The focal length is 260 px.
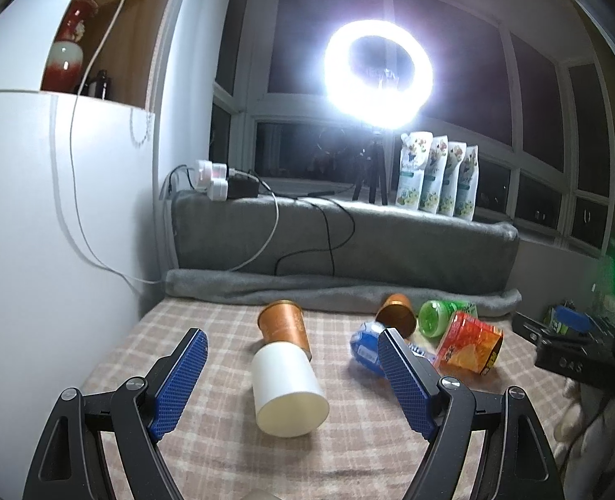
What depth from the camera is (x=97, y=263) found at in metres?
0.319

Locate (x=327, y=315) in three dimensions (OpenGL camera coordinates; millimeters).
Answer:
(39, -125, -476)

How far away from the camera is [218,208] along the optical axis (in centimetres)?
49.0

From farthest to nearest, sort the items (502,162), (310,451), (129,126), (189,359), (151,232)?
(502,162), (151,232), (129,126), (310,451), (189,359)

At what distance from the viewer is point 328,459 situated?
0.643 feet

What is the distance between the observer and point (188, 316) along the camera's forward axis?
0.420 metres

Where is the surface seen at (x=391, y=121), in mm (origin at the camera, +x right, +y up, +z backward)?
(200, 302, -527)

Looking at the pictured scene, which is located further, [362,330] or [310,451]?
[362,330]

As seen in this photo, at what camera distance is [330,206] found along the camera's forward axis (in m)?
0.493

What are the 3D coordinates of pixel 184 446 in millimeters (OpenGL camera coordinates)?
(-124, -202, -182)

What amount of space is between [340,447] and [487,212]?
1.543 metres

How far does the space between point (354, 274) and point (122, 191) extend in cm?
48.9

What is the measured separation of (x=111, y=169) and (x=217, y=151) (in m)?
0.770

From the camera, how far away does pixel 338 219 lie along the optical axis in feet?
1.618

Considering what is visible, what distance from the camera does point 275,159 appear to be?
123.8 centimetres

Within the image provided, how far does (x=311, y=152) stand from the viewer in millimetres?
1225

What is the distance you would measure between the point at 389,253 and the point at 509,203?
53.25 inches

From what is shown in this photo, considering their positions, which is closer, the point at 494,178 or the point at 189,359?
the point at 189,359

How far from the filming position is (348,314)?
48.6cm

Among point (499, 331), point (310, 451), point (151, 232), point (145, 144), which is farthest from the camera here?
point (151, 232)

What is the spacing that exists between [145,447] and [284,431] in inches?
8.70

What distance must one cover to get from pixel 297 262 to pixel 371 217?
175mm

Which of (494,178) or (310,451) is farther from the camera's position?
(494,178)
